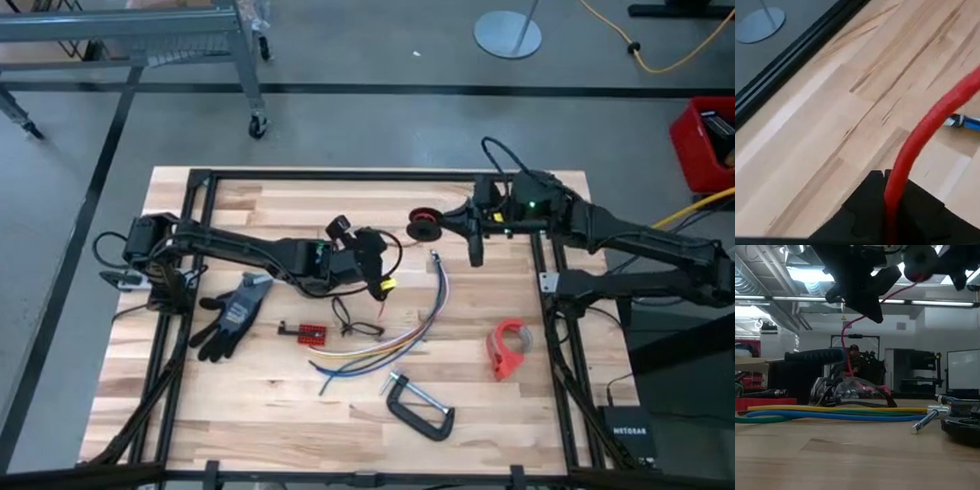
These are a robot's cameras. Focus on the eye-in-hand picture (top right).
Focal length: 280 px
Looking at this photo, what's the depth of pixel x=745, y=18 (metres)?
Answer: It's 2.261 m away.
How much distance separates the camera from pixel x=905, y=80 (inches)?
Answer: Roughly 14.5 in from the viewpoint.
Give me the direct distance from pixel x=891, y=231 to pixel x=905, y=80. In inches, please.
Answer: The distance is about 11.9 in.
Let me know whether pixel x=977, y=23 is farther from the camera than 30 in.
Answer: no
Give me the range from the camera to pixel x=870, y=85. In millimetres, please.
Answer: Its depth is about 377 mm.
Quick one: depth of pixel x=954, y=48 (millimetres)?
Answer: Looks like 385 mm.
